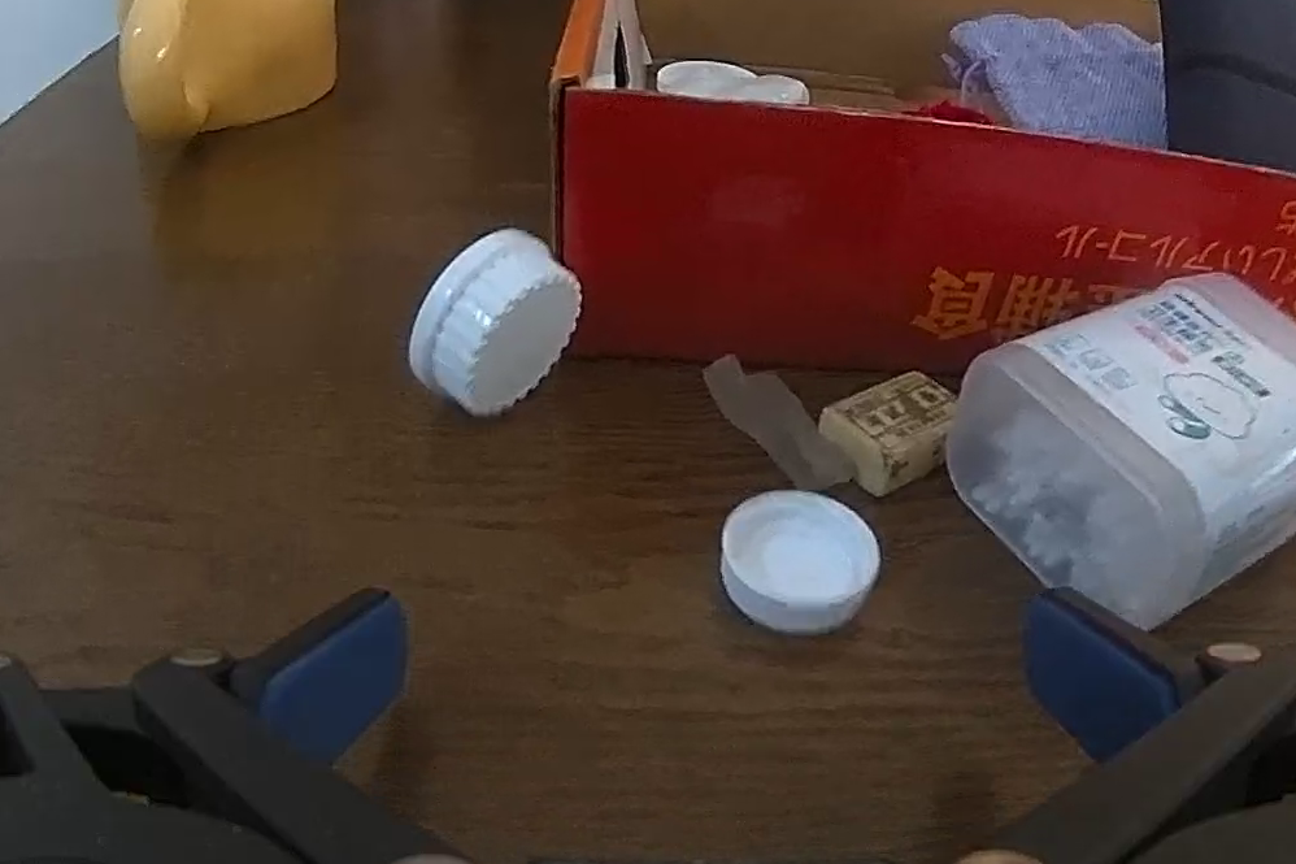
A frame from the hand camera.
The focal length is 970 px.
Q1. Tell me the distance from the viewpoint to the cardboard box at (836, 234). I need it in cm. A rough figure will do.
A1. The depth is 22 centimetres.

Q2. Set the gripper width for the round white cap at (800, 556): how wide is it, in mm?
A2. Around 30 millimetres across.

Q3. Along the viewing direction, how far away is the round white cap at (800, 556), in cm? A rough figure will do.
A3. Somewhere near 18 centimetres.

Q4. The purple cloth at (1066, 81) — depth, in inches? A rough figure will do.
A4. The purple cloth at (1066, 81) sits about 12 inches away.

